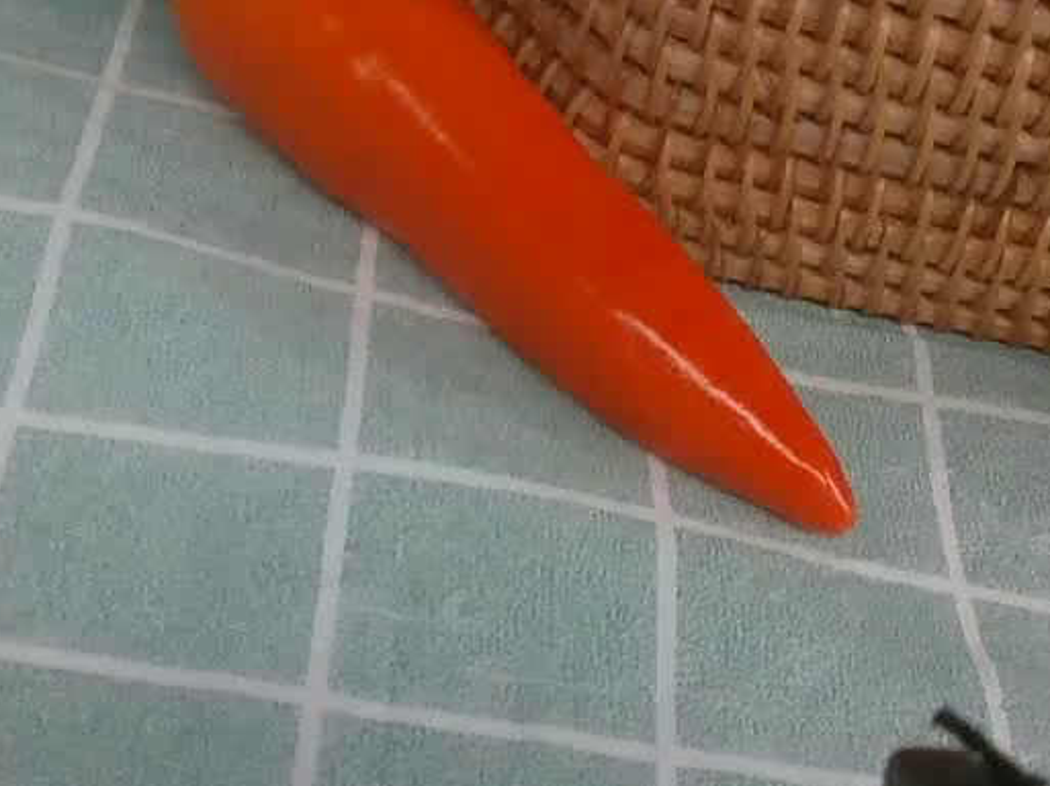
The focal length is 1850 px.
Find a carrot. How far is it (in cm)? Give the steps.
Pixel: (346, 50)
Edges: (323, 191), (469, 6)
Apparent size = √((469 - 323)² + (191 - 6)²) = 236 px
True size ≈ 4.0 cm
Distance = focal length · true size / apparent size = 1850 · 4.0 / 236 = 31.4 cm
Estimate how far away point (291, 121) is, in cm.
30.7
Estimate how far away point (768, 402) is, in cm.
28.3
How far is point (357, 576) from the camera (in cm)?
26.0
